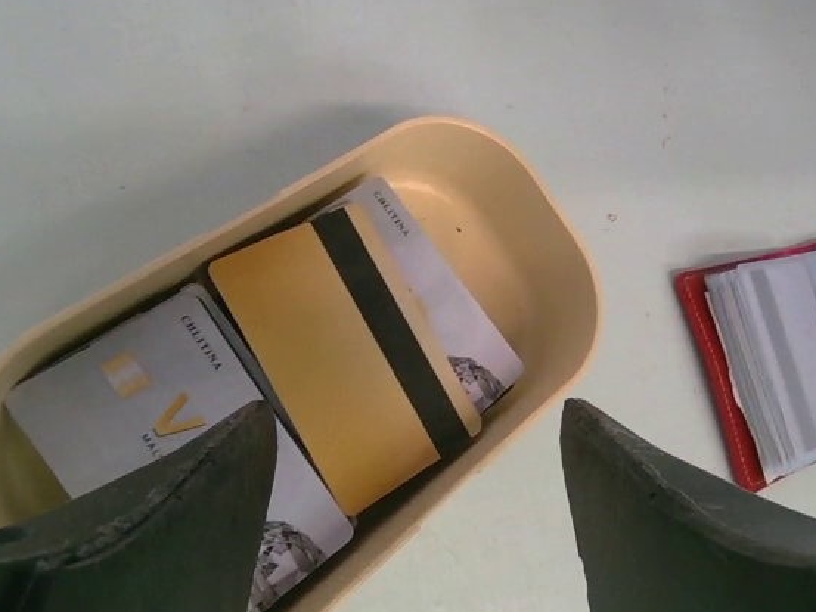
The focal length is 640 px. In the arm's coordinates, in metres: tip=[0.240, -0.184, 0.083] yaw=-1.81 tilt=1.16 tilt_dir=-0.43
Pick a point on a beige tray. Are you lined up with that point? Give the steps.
Beige tray: pixel (469, 189)
Going straight down, the gripper lands at: (356, 433)
Gap right in the picture ~ 0.045 m
Gap up in the picture ~ 0.093 m
Picture right, in the arm's axes = (cos(yaw), sin(yaw)) = (cos(-1.81), sin(-1.81)) = (-0.237, -0.972)
Picture up, in the arm's axes = (-sin(yaw), cos(yaw)) = (0.972, -0.237)
Move = gap right * picture right + gap up * picture up = 0.045 * (-0.237, -0.972) + 0.093 * (0.972, -0.237) = (0.080, -0.066) m
New position = tip + move = (0.240, -0.184) + (0.080, -0.066) = (0.320, -0.250) m
Length of the move = sqrt(0.080**2 + (-0.066)**2) = 0.104 m
Lined up (within 0.02 m)? 0.104 >= 0.02, so no
